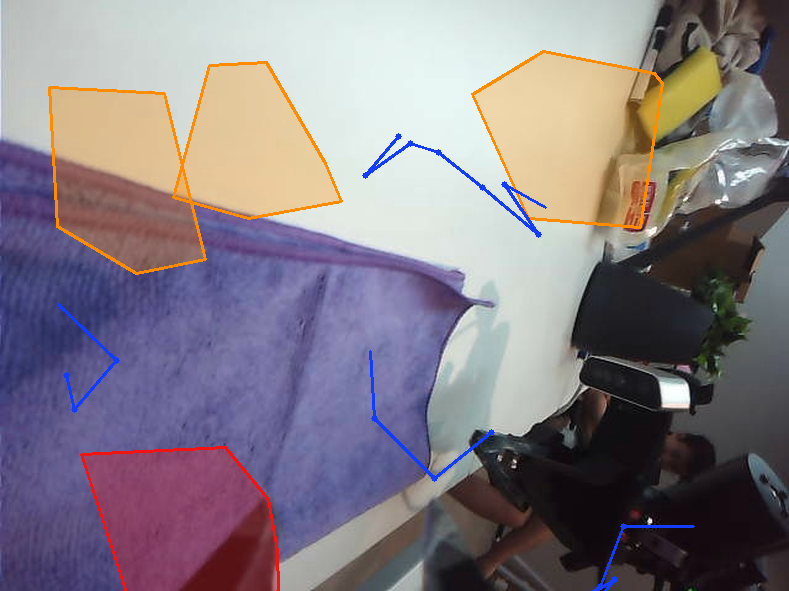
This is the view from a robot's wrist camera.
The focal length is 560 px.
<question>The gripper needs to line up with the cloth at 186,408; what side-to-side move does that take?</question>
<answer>Around 0.063 m to the left.</answer>
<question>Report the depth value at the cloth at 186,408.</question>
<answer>0.185 m from the camera.</answer>
